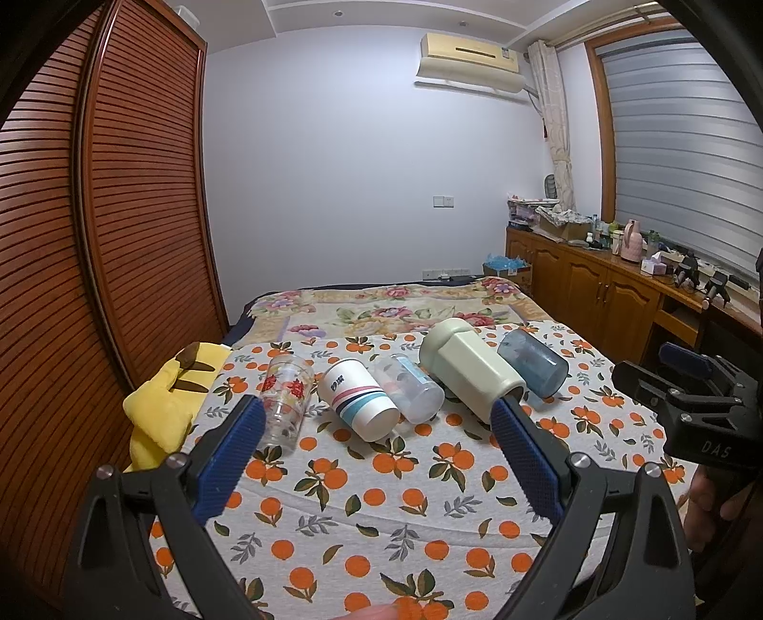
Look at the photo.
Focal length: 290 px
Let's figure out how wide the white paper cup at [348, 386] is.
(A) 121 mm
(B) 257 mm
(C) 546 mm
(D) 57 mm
(D)
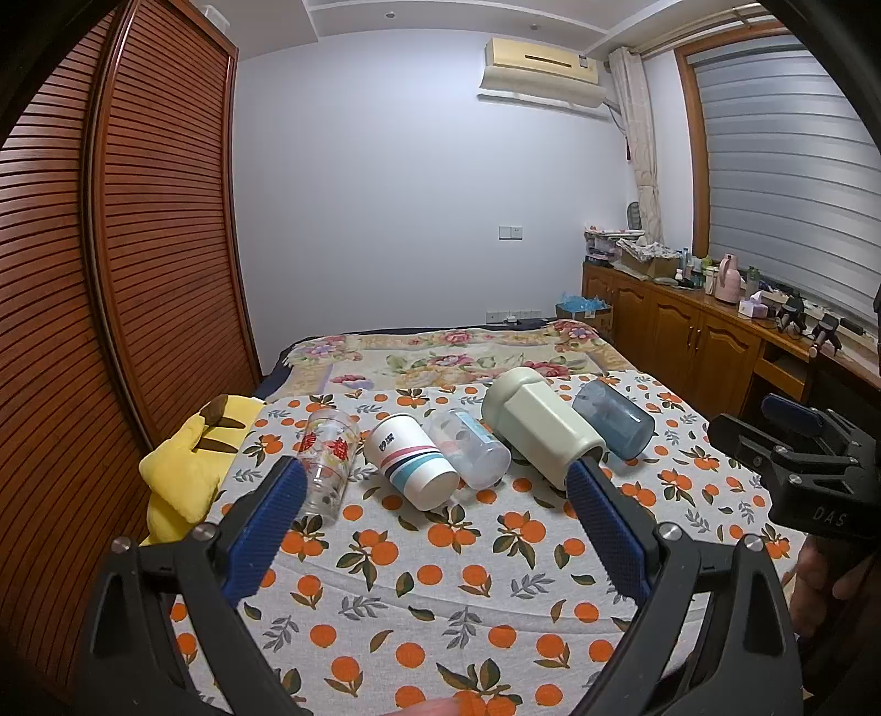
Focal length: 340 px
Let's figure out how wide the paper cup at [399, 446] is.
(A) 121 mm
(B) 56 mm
(B)
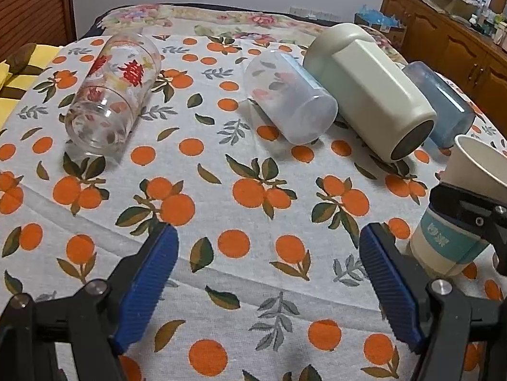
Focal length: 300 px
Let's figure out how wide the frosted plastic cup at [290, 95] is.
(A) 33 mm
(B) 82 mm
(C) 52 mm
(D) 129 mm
(C)
